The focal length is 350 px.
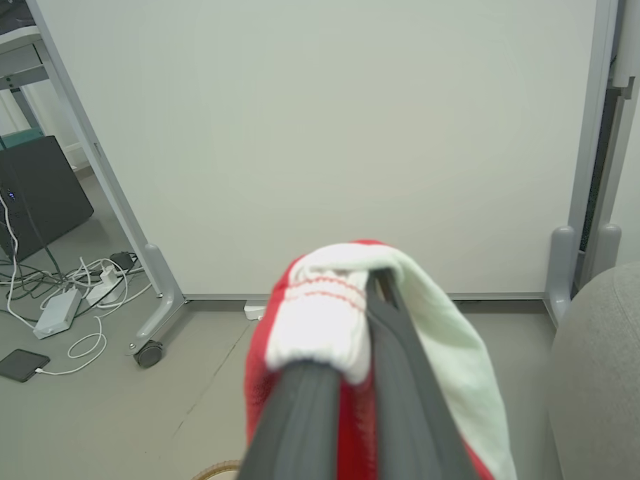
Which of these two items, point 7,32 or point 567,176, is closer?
point 567,176

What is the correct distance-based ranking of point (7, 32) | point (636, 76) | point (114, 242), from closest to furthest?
point (636, 76) → point (7, 32) → point (114, 242)

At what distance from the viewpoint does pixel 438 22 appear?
49.8 centimetres

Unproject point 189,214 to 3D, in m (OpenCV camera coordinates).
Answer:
(-0.302, -0.059, 0.835)

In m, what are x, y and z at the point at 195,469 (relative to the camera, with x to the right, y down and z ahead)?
(-0.220, 0.406, 0.623)

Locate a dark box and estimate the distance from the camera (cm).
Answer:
[34, 194], 181.8 cm

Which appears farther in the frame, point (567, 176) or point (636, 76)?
point (567, 176)

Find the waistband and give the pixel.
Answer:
(329, 320)

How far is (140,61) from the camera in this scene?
0.672 meters

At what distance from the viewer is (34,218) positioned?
1804mm

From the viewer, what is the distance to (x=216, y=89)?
2.157ft

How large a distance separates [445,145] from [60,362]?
112.2cm

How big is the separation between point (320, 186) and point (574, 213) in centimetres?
49.1

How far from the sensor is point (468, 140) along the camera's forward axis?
1.875 feet

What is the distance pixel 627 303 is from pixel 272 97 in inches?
23.96

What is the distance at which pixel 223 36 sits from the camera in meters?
0.604

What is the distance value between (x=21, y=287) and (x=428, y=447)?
1.838 meters

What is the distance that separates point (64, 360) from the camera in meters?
0.987

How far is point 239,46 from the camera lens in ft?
1.987
